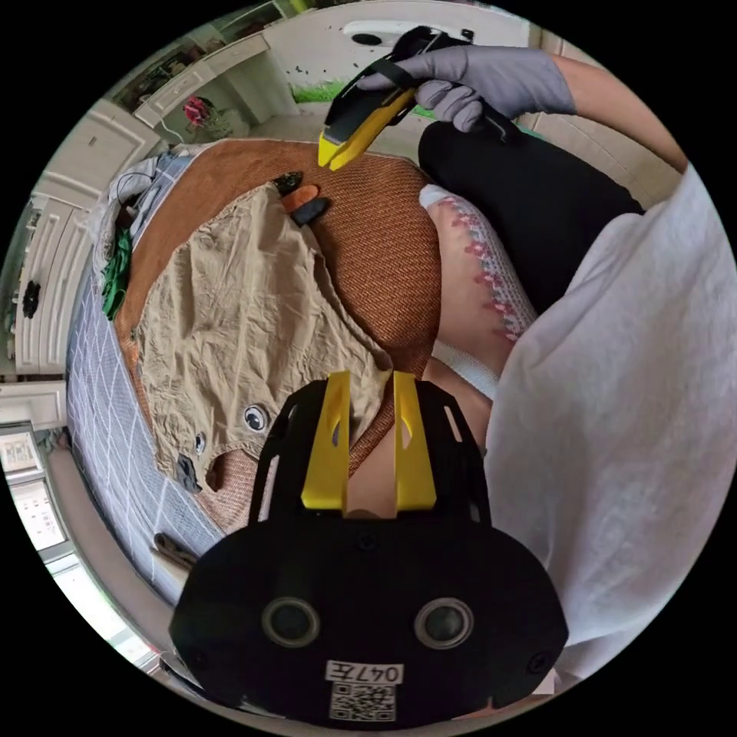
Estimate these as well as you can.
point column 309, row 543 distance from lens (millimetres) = 45
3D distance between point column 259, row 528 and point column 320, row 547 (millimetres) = 19
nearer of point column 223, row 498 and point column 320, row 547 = point column 320, row 547
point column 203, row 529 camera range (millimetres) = 368
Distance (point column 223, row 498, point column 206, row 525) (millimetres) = 153
